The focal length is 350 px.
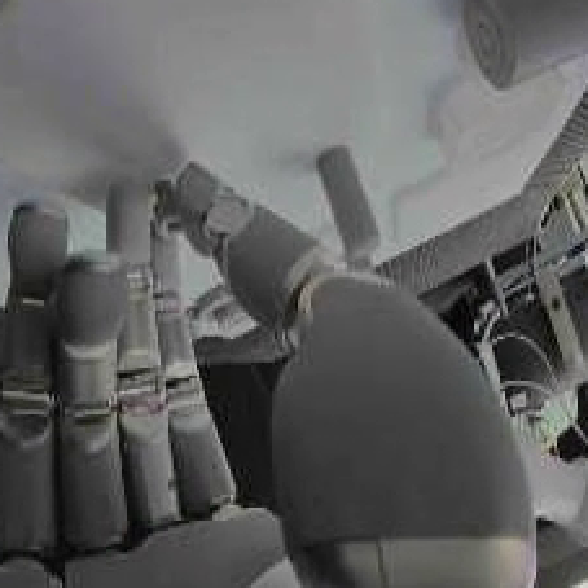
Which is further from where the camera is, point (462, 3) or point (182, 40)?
point (462, 3)

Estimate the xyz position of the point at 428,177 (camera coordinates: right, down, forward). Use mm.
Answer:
(87, -59, 215)

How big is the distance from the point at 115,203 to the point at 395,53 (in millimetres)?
104

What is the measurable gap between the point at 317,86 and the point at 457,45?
0.202 ft

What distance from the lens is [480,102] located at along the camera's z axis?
0.499ft

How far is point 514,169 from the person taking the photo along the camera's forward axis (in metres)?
0.263

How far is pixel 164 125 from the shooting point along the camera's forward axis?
94 mm

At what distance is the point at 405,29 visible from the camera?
0.102 m

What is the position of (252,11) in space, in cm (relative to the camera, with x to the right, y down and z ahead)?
(-0.8, -5.5, 7.5)

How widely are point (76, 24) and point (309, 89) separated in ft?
0.235

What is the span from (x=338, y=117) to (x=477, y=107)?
0.273 ft

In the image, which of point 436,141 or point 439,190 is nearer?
point 436,141

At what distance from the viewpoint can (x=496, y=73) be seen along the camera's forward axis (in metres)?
0.103

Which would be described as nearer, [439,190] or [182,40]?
[182,40]

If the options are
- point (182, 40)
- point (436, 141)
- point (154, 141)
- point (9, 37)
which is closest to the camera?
point (9, 37)

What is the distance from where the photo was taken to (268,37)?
84 millimetres

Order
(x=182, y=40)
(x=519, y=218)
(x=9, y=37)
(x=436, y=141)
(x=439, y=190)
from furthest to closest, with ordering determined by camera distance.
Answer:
(x=519, y=218), (x=439, y=190), (x=436, y=141), (x=182, y=40), (x=9, y=37)

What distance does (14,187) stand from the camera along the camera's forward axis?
9.5 cm

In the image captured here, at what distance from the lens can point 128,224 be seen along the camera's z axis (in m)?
0.104

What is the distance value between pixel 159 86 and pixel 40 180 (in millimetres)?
45

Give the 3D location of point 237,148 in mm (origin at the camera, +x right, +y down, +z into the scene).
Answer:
(-19, -41, 118)

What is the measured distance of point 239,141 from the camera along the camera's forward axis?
0.379ft
